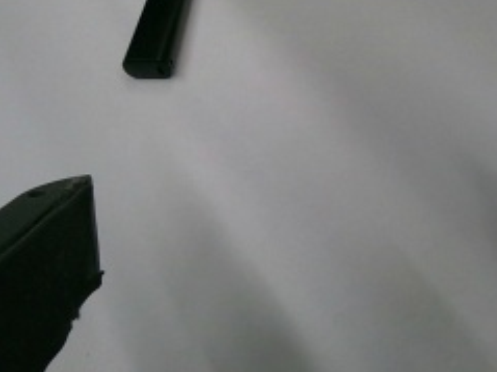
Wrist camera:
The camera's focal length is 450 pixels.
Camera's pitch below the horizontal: 62°
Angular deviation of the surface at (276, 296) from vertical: 90°
